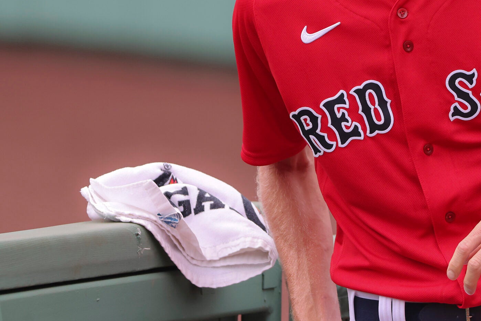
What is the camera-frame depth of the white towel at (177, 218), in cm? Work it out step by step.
Edge pixels: (113, 170), (266, 269)
True size across the view ≈ 23.0 cm
Size in the image = √((266 − 113)² + (269 − 170)²) = 182 px
Focal length ≈ 11030 px
Distance from the camera = focal length × true size ÷ size in the image = 11030 × 23.0 ÷ 182 = 1393.9 cm
